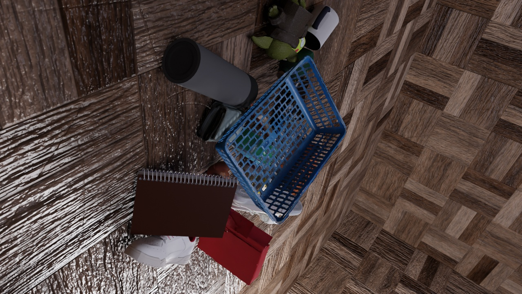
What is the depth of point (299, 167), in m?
1.225
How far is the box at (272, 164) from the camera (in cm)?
114.8
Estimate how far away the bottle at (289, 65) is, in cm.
104.7
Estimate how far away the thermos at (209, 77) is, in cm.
76.1
